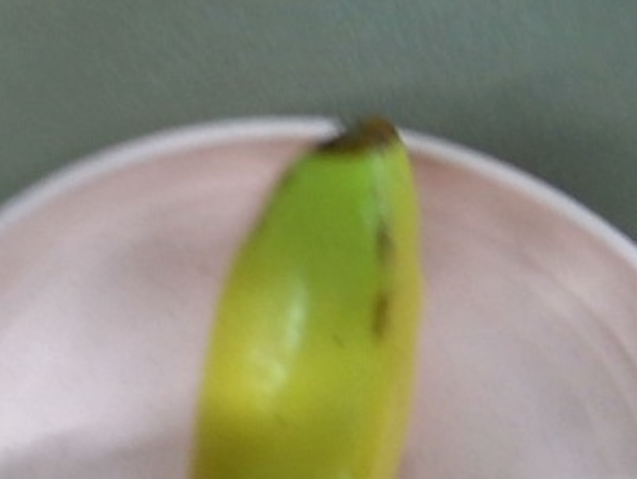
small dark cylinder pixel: Not found
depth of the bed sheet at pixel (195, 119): Not in frame
